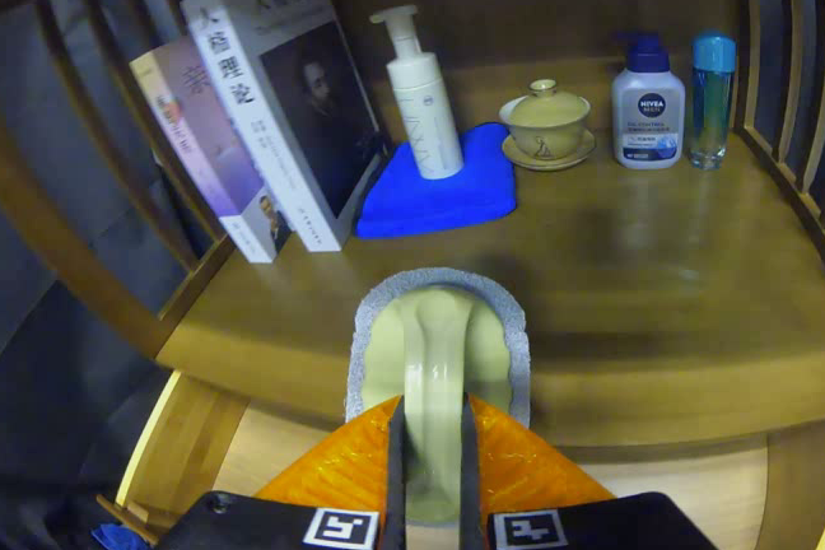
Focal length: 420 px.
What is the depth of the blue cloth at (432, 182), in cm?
38.0
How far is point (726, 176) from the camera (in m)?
0.317
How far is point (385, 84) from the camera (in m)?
0.435
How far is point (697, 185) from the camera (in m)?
0.319
